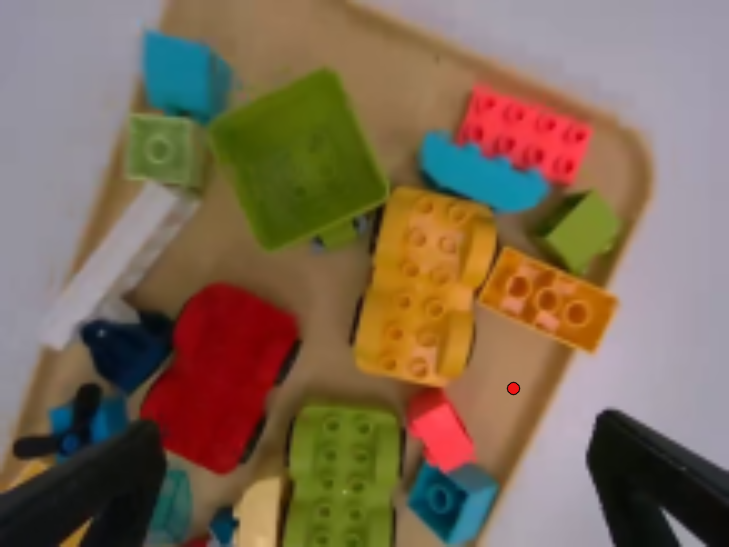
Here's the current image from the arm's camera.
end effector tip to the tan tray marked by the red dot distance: 0.176 metres.
